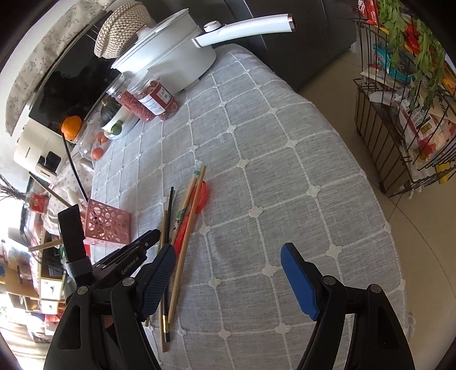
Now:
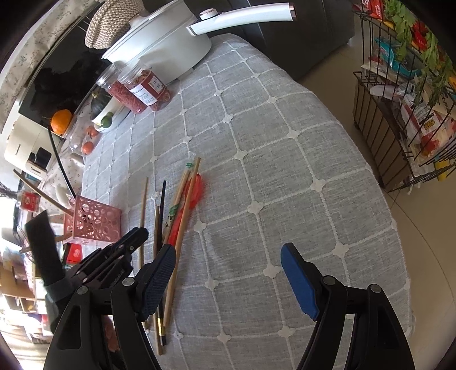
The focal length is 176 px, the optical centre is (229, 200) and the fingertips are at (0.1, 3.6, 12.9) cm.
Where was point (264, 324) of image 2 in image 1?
[262, 320]
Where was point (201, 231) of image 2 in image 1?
[205, 233]
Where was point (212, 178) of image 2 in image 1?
[216, 184]
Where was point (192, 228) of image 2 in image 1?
[197, 231]
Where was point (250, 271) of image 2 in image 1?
[250, 271]
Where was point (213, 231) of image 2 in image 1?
[216, 234]
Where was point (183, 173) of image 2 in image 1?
[190, 180]
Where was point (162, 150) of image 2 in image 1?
[170, 158]
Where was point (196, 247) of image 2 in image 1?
[201, 248]
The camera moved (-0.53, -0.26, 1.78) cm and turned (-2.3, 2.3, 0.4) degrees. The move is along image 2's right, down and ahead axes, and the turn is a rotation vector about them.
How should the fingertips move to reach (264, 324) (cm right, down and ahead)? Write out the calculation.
Match in image 1: (262, 320)
Lens distortion: too large to triangulate
Depth ≈ 14.7 cm
Right of the camera ≈ 3.6 cm
Down from the camera ≈ 12.9 cm
From the fingertips = (right, down, depth) − fingertips = (3.6, 12.9, 14.7) − (0.1, 3.6, 12.9) = (3.5, 9.3, 1.8) cm
Between the fingers? no
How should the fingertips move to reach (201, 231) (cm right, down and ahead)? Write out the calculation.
Match in image 1: (205, 233)
Lens distortion: small
Without the rotation = (205, 233) rotated by (2.3, -2.3, -0.4) degrees = (198, 226)
Parallax in y = 226 − 231 = -5 px, too small to triangulate
Depth ≈ 20.7 cm
Right of the camera = (x − centre x) × depth ÷ focal length = (201 − 229) × 20.7 ÷ 176 = -3.3 cm
Down from the camera = (y − centre y) × depth ÷ focal length = (231 − 200) × 20.7 ÷ 176 = 3.6 cm
From the fingertips = (right, down, depth) − fingertips = (-3.3, 3.6, 20.7) − (0.1, 3.6, 12.9) = (-3.4, 0.0, 7.8) cm
Between the fingers? no
